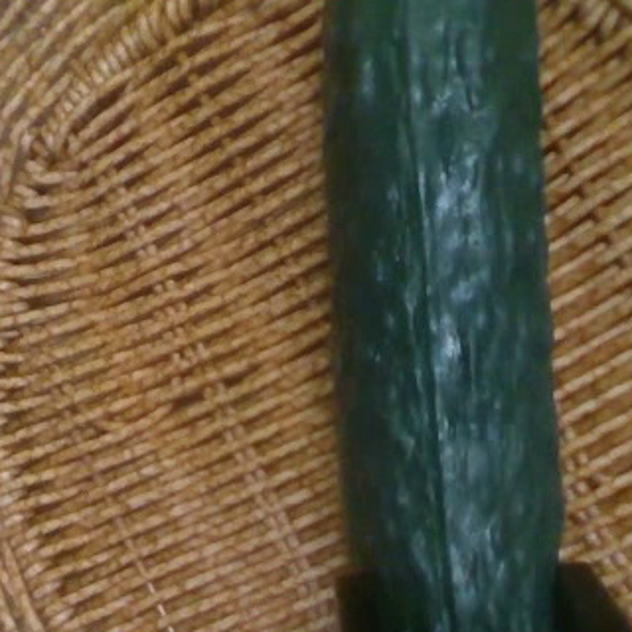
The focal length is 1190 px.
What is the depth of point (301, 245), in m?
0.246
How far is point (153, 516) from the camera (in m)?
0.258
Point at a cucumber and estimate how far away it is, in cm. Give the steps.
Location: (439, 362)
Opposite edges: (339, 401), (554, 390)
Size in pixels = sqrt((554 - 339)^2 + (401 - 390)^2) = 215 px
Actual size ≈ 3.2 cm
Depth = focal length * actual size / size in pixels = 1190 * 3.2 / 215 = 17.7 cm
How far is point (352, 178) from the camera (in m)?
0.184
